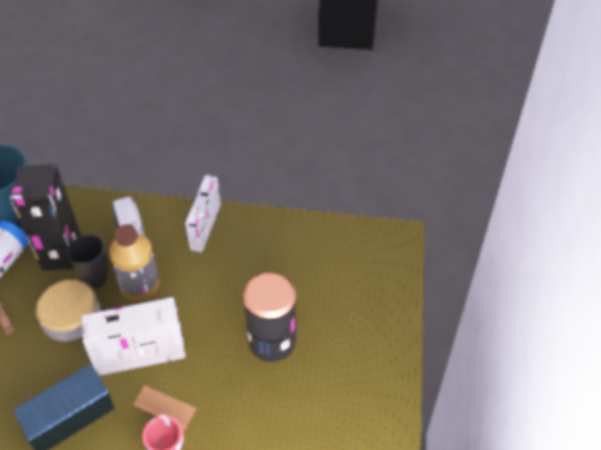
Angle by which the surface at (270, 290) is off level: 0 deg
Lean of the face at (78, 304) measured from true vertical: 90 deg
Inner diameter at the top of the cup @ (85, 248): 0.050 m
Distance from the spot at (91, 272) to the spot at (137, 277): 0.068 m
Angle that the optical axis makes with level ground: 52 deg
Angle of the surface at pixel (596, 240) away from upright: 0 deg
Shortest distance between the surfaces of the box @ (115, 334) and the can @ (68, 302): 0.029 m
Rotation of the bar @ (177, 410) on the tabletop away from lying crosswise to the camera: 22 deg
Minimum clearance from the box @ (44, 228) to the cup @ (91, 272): 0.013 m
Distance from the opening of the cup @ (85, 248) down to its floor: 0.069 m
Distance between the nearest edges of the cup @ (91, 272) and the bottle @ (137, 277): 0.012 m
